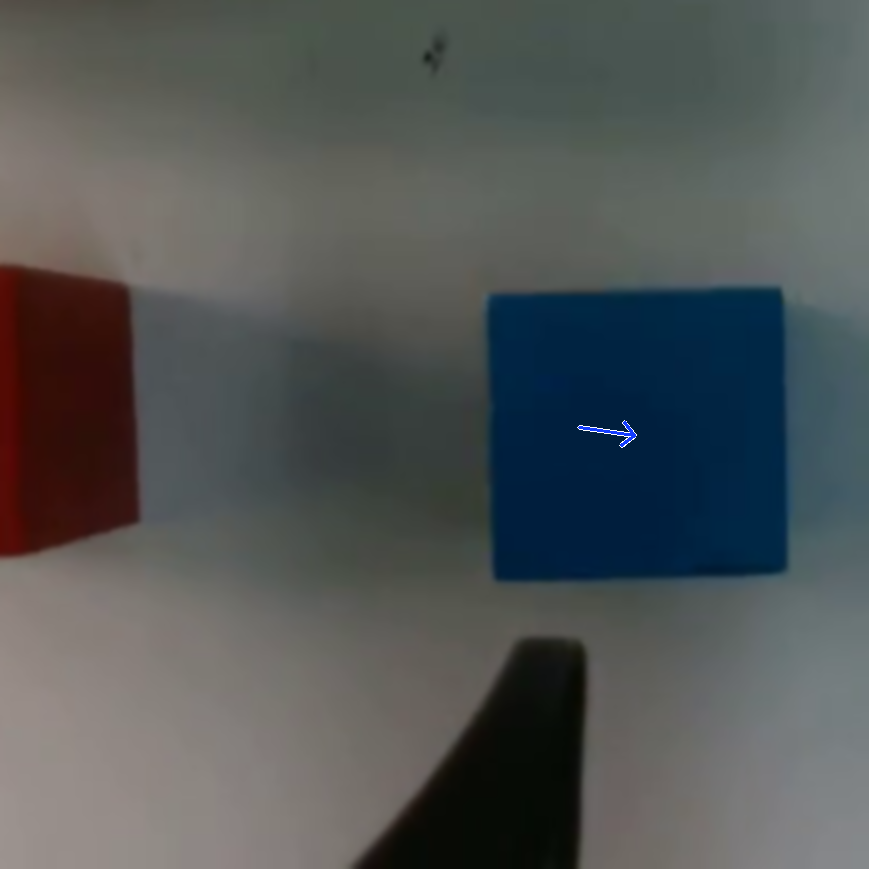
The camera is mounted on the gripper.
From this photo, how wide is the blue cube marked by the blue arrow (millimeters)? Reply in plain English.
A grasp on the blue cube marked by the blue arrow requires a jaw opening of about 49 mm.
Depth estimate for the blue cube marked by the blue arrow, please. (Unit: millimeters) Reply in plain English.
From the look of it, the blue cube marked by the blue arrow is 224 mm from the camera.
